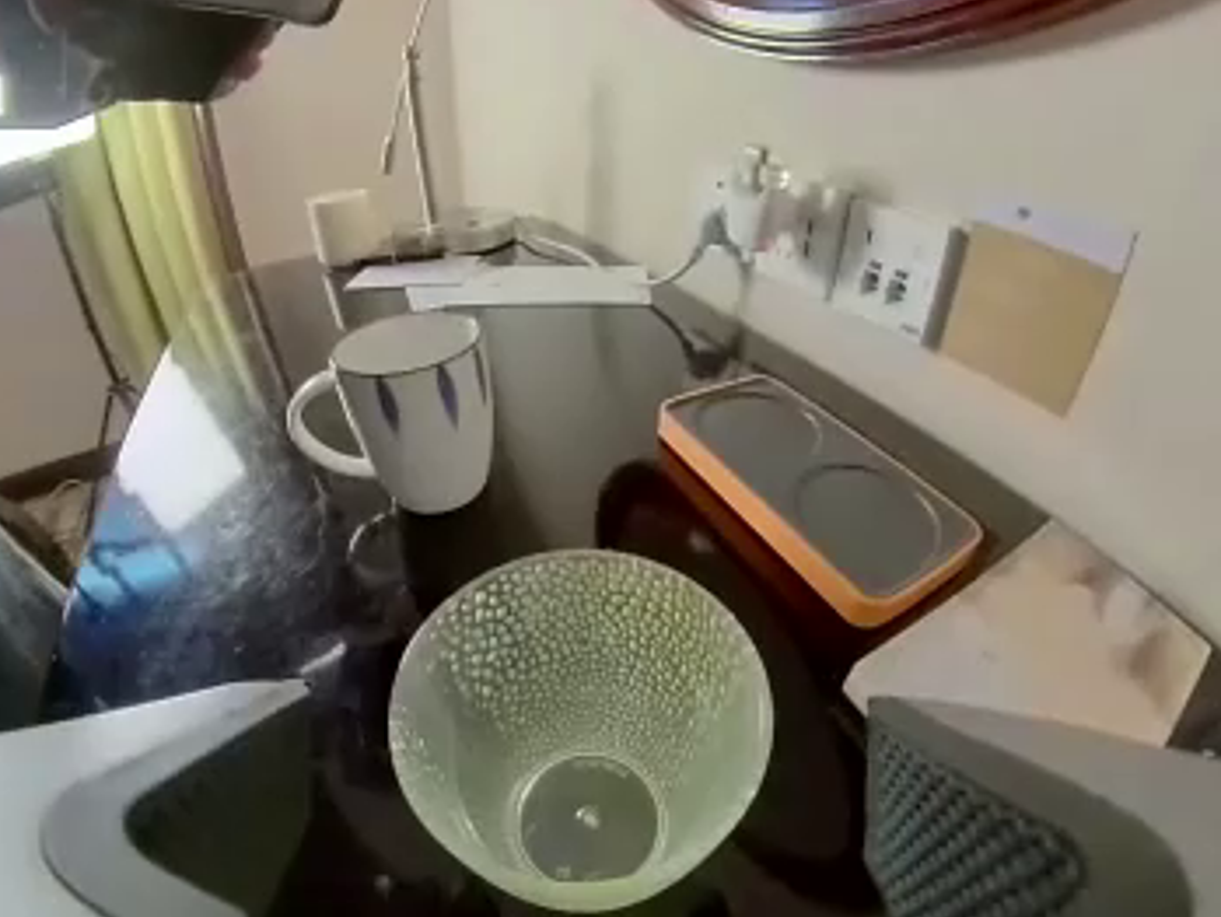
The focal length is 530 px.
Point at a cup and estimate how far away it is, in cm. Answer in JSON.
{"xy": [411, 372], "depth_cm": 22.3}
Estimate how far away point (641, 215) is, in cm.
62.4
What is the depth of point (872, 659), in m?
0.19
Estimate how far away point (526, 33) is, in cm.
76.3
